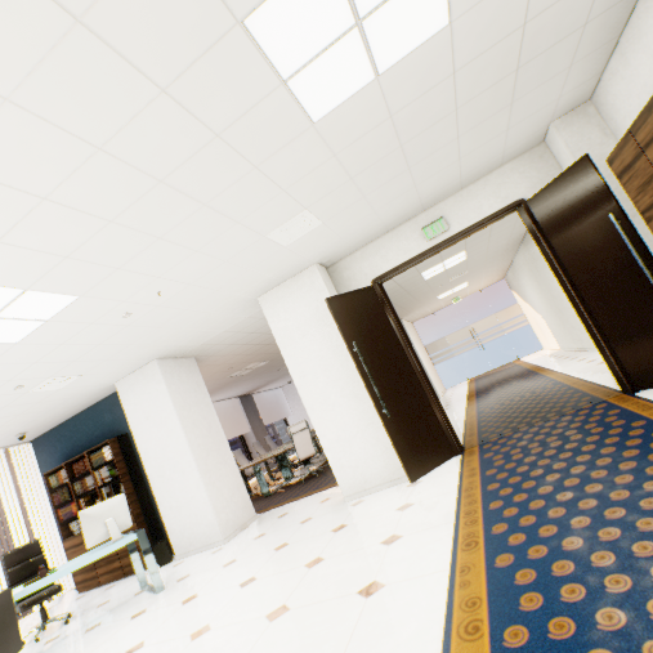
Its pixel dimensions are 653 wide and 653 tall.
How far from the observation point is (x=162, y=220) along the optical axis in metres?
3.15

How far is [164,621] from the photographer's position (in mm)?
3633

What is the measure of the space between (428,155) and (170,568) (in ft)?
20.7

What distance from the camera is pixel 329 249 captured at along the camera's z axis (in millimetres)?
5312

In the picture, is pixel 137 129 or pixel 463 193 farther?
pixel 463 193

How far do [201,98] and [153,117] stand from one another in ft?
0.93

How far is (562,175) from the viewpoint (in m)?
4.71

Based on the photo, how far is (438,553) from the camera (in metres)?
2.79

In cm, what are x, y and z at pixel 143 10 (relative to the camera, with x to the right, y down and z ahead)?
(-78, -133, 175)

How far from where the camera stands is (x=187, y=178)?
2.83m

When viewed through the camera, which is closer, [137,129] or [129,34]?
[129,34]

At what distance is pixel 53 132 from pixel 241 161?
3.96ft

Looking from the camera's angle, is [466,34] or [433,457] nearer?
[466,34]

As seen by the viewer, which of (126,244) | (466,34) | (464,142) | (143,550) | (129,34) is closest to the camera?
(129,34)

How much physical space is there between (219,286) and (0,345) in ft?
7.45

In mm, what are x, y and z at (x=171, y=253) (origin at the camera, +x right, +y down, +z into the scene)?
(-1404, -655, 3644)

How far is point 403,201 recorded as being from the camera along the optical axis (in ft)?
16.3

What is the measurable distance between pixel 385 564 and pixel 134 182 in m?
3.16

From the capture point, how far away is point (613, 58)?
13.1 ft

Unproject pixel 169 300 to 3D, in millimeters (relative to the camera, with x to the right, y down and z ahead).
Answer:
(-1797, -284, 4563)

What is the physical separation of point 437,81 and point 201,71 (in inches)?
71.8

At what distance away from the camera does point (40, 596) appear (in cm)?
493

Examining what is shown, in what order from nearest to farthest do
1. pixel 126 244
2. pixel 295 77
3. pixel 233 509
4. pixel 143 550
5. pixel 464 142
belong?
pixel 295 77
pixel 126 244
pixel 464 142
pixel 143 550
pixel 233 509
